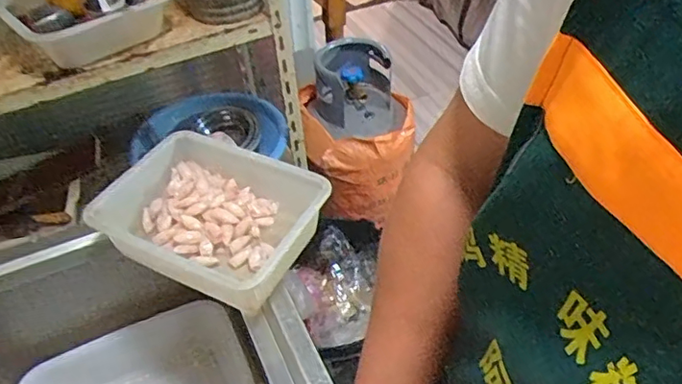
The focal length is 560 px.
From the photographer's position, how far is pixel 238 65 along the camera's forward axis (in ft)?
4.232

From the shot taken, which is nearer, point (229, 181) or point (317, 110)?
point (229, 181)

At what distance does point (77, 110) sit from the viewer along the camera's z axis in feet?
3.650

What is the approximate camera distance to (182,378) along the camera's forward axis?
0.937 meters

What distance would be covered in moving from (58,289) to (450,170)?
658 mm

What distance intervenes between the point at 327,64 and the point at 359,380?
0.969 m

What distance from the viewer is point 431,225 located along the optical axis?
0.408 meters

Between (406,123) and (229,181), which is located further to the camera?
(406,123)

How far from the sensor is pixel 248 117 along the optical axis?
1.254 m

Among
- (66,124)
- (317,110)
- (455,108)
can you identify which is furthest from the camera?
(317,110)

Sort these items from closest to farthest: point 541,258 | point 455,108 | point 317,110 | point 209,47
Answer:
1. point 541,258
2. point 455,108
3. point 209,47
4. point 317,110

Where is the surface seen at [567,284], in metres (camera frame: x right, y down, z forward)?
(0.115, 0.047, 0.286)

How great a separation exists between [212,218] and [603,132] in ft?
2.110

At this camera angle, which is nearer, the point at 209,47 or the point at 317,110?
the point at 209,47

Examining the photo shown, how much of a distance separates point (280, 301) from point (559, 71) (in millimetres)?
546

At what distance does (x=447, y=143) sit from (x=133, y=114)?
95.2 cm

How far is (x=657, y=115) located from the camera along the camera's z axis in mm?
214

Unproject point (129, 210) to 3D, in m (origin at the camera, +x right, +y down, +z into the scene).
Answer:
(-0.308, 0.027, 0.821)

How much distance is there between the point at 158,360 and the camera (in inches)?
36.88

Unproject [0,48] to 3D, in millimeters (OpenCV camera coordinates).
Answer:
(-517, -218, 857)

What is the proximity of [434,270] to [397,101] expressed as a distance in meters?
1.021

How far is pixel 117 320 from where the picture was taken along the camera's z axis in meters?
0.892

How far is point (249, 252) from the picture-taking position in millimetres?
788
